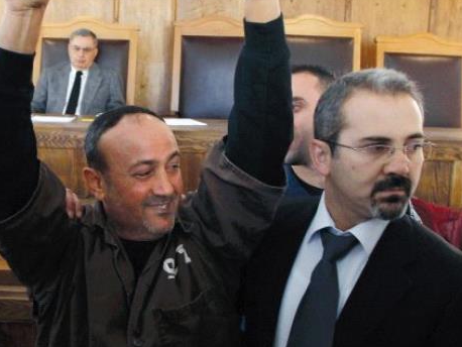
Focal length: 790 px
Q1. Tell me if the man wearing glasses located at column 78, row 82 is wider than 0.6 m.
A1. nope

Q2. Length of the eyeglasses located at column 389, row 149 (longest side) in m? Leave out the unit.
A2. 0.19

Q3. Please tell me the depth of the eyeglasses located at column 389, row 149 as seen from the camera. I need it in m. Leave out the unit.
A3. 1.36

